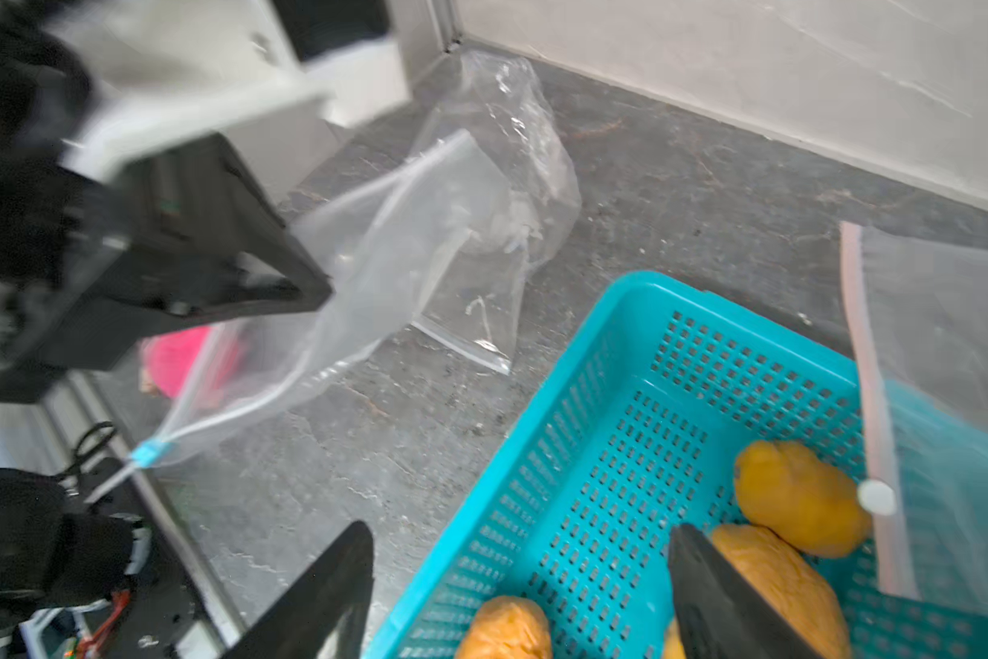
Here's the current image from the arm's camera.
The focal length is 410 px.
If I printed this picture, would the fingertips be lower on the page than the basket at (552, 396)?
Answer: yes
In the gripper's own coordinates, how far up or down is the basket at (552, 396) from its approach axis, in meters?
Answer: down 0.087 m
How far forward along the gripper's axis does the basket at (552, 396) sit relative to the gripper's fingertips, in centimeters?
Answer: 16.1 cm
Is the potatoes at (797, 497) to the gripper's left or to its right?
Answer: right
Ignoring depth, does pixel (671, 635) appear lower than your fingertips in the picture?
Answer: yes
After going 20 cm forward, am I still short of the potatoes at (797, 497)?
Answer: no
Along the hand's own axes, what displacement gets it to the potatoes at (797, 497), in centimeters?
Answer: right 17.7 cm; down 13.6 cm; forward 12.6 cm
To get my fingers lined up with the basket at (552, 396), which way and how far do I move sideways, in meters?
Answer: right 0.015 m
